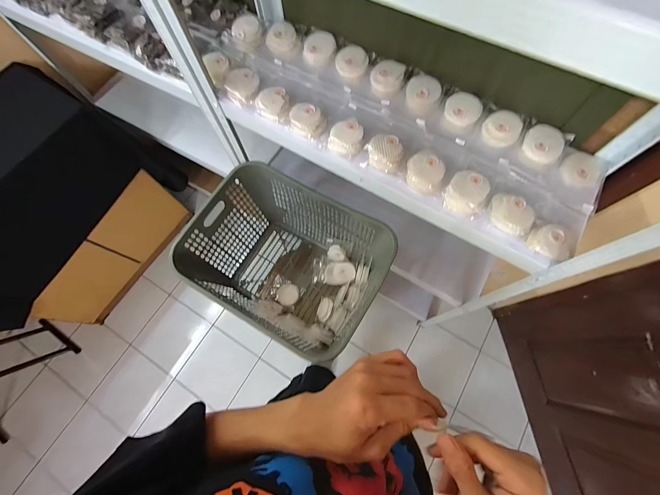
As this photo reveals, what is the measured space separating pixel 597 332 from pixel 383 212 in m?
0.79

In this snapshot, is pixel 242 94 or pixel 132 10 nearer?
pixel 242 94

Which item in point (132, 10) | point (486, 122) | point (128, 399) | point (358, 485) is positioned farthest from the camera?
point (128, 399)

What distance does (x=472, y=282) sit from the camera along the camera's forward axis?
967mm

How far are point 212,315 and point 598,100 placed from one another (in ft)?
6.23

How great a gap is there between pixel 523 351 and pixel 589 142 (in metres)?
1.01

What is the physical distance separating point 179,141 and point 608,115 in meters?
1.54

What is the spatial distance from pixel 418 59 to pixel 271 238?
0.79m

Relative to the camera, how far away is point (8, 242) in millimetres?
1137

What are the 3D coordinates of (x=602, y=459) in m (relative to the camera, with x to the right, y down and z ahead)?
(0.945, 0.737, 1.023)

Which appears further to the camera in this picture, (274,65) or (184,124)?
(184,124)

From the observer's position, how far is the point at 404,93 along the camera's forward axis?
0.71 meters

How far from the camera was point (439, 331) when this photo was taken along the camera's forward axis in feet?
4.85

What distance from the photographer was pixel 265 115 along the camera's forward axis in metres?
0.70

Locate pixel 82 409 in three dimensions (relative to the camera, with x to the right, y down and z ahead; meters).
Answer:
(-1.239, 0.808, 1.471)

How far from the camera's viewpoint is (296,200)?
103.5 centimetres

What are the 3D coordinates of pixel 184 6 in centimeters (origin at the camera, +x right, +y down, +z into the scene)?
(-39.0, -64.5, 79.0)

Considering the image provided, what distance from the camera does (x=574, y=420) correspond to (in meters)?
1.11

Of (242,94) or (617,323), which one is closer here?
(242,94)

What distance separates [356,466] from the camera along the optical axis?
340 mm

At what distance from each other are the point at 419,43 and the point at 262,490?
0.85m

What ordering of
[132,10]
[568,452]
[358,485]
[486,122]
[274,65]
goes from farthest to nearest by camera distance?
1. [568,452]
2. [132,10]
3. [274,65]
4. [486,122]
5. [358,485]

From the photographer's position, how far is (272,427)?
1.091ft
